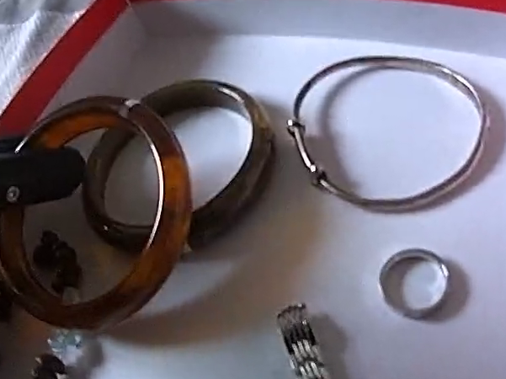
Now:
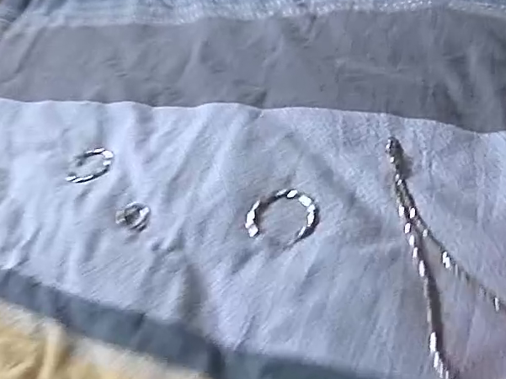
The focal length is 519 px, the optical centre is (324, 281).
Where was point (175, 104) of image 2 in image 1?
out of view
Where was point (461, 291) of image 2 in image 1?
out of view
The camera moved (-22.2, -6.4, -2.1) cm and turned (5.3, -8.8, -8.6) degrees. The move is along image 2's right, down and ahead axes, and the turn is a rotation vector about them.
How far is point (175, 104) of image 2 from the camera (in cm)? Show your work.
In image 1: out of view, so can't triangulate
Depth ≈ 39.4 cm
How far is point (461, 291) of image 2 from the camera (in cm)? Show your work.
In image 1: out of view, so can't triangulate
Depth ≈ 25.3 cm
